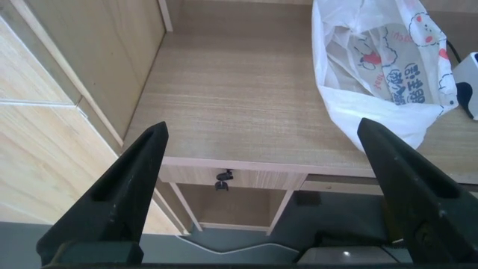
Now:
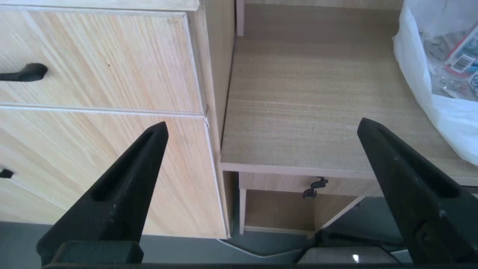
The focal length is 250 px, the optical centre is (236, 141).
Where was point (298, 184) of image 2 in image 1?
[212, 176]
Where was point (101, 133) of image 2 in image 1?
out of view
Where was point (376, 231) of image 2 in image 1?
[335, 227]
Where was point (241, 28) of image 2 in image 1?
[169, 23]
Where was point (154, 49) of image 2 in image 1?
out of view
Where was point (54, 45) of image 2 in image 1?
out of view
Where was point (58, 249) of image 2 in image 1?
on the gripper
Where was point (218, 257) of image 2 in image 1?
[176, 253]
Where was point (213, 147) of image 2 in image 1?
[112, 138]
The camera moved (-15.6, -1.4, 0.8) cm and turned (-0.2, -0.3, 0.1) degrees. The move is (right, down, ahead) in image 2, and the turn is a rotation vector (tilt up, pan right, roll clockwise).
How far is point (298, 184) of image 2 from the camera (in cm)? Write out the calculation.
In image 1: (212, 176)
Lens distortion: small
With the camera's turn undone = (212, 176) rotated by (0.2, 0.3, -0.1) degrees = (213, 175)
Shift in x = 213 - 298 = -85 px
Pixels from centre = 213 - 236 = -23 px
Depth = (focal length * move right - pixels from centre * move ahead) / shift = (250 * (-15.6) - (-23) * 0.8) / (-85) = (-3900 - (-18.4)) / (-85) = -3881.6 / (-85) = 45.7 cm
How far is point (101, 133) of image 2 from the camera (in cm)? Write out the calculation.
In image 1: out of view, so can't triangulate
Depth ≈ 34.2 cm
